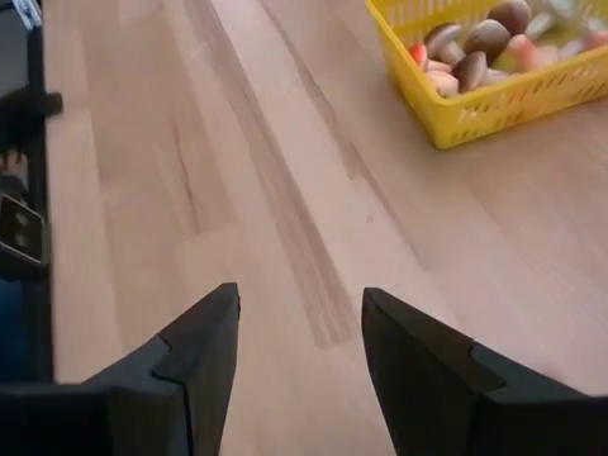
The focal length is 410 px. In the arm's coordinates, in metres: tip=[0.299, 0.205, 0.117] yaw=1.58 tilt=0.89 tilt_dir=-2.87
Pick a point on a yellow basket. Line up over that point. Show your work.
Yellow basket: at (484, 112)
Going straight down, the gripper lands at: (358, 374)
Gap right in the image ≈ 0.086 m
Gap up in the image ≈ 0.133 m
Image right, in the arm's axes = (cos(yaw), sin(yaw)) = (cos(1.58), sin(1.58)) = (-0.009, 1.000)
Image up, in the arm's axes = (-sin(yaw), cos(yaw)) = (-1.000, -0.009)
Move = gap right × image right + gap up × image up = 0.086 × (-0.009, 1.000) + 0.133 × (-1.000, -0.009) = (-0.134, 0.085) m
Goal = tip + move = (0.299, 0.205) + (-0.134, 0.085) = (0.165, 0.290) m
Distance to move = √((-0.134)² + 0.085²) = 0.159 m
Lined up before moving (within 0.02 m)? 0.159 ≥ 0.02, so no
